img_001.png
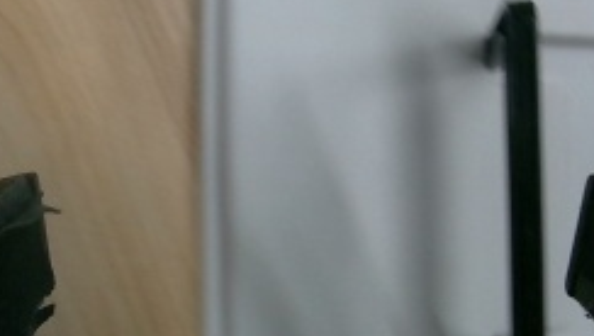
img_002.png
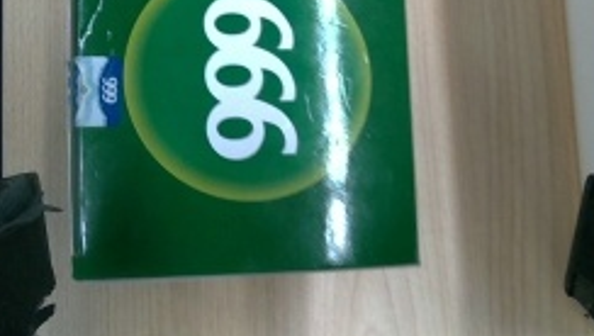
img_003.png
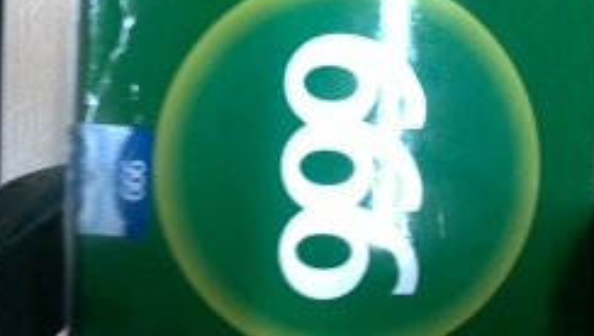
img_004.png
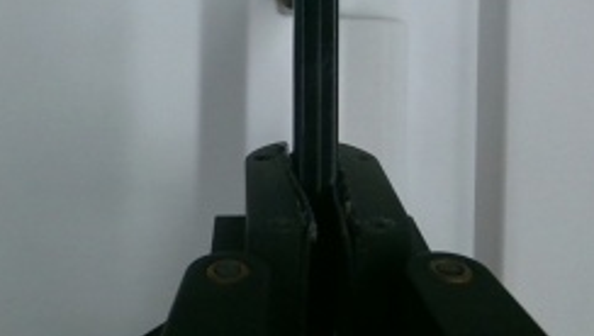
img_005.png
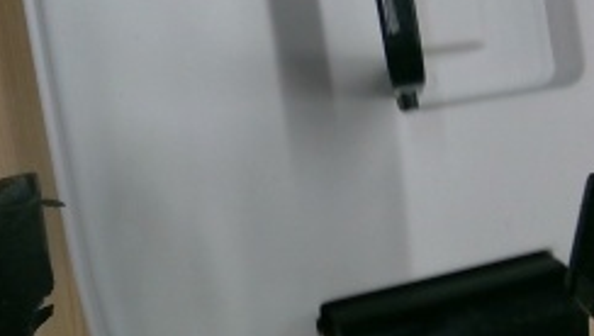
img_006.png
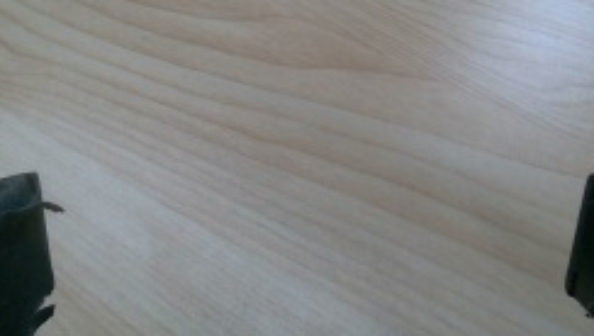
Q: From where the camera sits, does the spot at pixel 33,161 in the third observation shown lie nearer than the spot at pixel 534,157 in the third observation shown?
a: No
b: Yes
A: a
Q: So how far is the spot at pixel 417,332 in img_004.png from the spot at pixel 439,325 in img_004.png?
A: 0.8 centimetres
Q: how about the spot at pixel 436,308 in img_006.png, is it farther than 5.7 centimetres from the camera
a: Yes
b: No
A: a
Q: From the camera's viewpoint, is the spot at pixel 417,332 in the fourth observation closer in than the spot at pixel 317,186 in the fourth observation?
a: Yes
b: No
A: a
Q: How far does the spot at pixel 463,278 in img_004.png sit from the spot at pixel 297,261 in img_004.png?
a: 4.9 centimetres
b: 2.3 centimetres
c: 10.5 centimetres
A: b
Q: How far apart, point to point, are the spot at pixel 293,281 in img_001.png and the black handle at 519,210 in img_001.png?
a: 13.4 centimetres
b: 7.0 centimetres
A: b
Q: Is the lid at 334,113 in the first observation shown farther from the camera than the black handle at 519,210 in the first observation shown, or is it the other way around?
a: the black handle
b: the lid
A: b
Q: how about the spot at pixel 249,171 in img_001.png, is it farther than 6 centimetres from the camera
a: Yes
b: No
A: a
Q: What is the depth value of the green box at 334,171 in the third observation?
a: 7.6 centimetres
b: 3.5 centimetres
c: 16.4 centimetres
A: a
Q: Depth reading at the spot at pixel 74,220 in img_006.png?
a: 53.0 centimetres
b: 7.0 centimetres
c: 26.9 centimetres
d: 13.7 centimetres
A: d
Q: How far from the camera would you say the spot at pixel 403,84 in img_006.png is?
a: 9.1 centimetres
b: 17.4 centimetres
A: b
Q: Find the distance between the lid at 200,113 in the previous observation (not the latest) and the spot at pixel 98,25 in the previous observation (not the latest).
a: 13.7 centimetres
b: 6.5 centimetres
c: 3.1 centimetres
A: c
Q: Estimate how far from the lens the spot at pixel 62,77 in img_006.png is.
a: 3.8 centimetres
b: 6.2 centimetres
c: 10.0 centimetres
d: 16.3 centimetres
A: d
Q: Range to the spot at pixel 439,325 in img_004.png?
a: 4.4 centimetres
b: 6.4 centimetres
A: b
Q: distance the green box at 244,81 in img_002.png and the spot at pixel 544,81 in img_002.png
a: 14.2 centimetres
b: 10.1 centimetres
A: a
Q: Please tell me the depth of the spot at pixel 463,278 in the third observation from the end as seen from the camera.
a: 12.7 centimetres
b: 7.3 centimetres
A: b
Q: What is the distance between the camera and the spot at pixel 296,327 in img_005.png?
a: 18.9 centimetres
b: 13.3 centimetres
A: b
